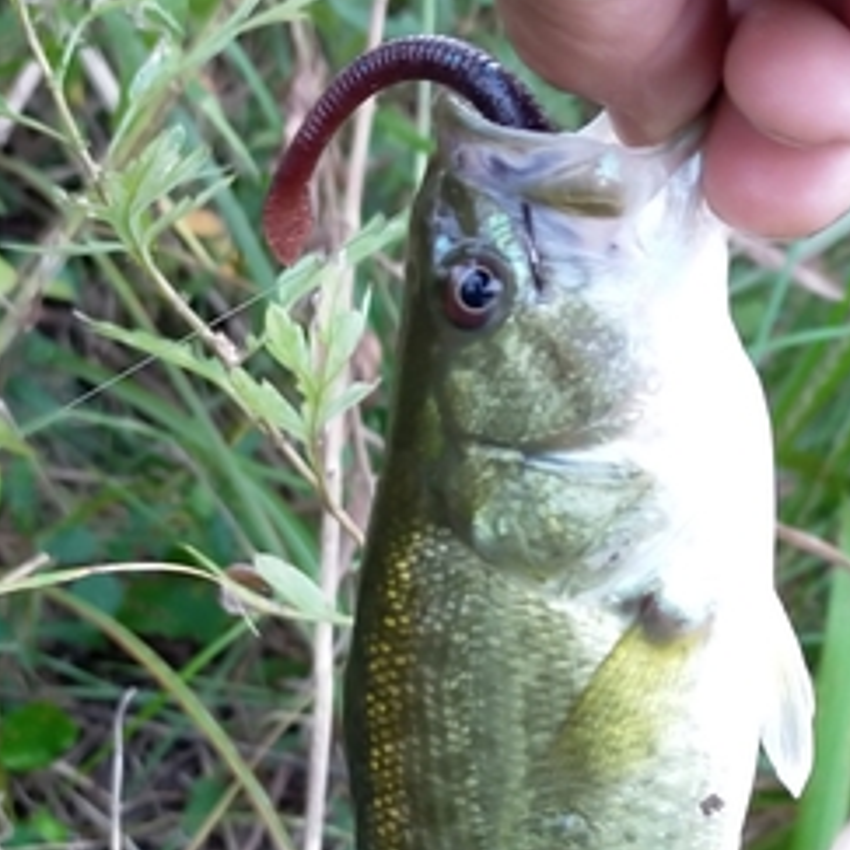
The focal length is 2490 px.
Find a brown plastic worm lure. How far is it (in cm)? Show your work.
Pixel: (369, 82)
Opposite edges: (264, 204), (491, 57)
Size in pixels = sqrt((491 - 264)**2 + (204 - 57)**2) = 270 px
Actual size ~ 4.4 cm
Depth = focal length * actual size / size in pixels = 2490 * 4.4 / 270 = 40.6 cm
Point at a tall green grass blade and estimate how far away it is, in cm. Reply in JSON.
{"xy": [827, 820], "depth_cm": 55.7}
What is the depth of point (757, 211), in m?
0.420
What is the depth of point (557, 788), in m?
0.417
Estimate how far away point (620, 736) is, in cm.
41.5
